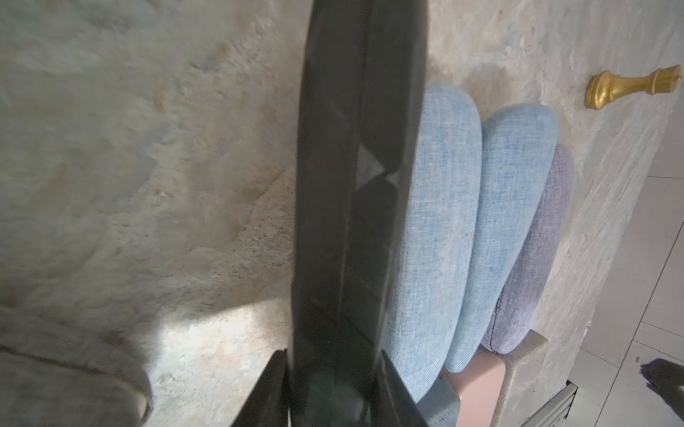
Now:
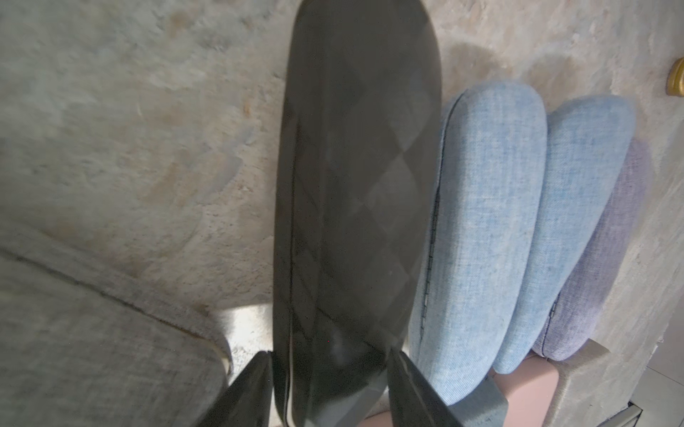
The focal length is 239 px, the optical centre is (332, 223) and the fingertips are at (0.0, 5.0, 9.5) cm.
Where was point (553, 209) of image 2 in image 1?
[492, 211]
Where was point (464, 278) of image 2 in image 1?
[411, 284]
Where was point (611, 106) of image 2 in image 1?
[537, 114]
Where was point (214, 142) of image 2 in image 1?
[117, 139]
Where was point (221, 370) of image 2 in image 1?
[127, 411]
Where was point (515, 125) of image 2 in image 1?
[452, 129]
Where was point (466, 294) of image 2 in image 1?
[414, 300]
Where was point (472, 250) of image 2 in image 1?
[418, 255]
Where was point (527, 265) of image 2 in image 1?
[471, 266]
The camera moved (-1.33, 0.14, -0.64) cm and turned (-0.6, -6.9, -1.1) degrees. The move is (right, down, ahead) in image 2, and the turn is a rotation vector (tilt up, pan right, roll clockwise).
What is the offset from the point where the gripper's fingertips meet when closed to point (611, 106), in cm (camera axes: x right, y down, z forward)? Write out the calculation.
In image 1: (537, 114)
Lens distortion: small
With the camera's turn undone = (537, 114) rotated by (0.6, 6.9, 1.1) degrees = (597, 102)
Parallax in x = 597 − 611 = -14 px
Pixels from centre = 597 − 332 = 265 px
Depth = (focal length × move right − pixels from centre × move ahead) / parallax = (239 × (-1.33) − 265 × (-0.64)) / (-14) = (-317.87 − (-169.6)) / (-14) = -148.27 / (-14) = 10.6 cm
Right of the camera ≈ 12.4 cm
Down from the camera ≈ -4.9 cm
Offset = (right, down, depth) − fingertips = (12.4, -4.9, 10.6) − (0.0, 5.0, 9.5) = (12.4, -9.9, 1.1) cm
Between the fingers? no
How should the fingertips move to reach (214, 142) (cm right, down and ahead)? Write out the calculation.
In image 1: (117, 139)
Lens distortion: small
With the camera's turn undone = (117, 139) rotated by (0.6, 6.9, 1.1) degrees = (165, 141)
Parallax in x = 165 − 214 = -49 px
Pixels from centre = 165 − 332 = -167 px
Depth = (focal length × move right − pixels from centre × move ahead) / parallax = (239 × (-1.33) − (-167) × (-0.64)) / (-49) = (-317.87 − 106.88) / (-49) = -424.75 / (-49) = 8.7 cm
Right of the camera = (x − centre x) × depth / focal length = (214 − 332) × 8.7 / 239 = -4.3 cm
Down from the camera = (y − centre y) × depth / focal length = (142 − 223) × 8.7 / 239 = -2.9 cm
Offset = (right, down, depth) − fingertips = (-4.3, -2.9, 8.7) − (0.0, 5.0, 9.5) = (-4.3, -7.9, -0.8) cm
Between the fingers? no
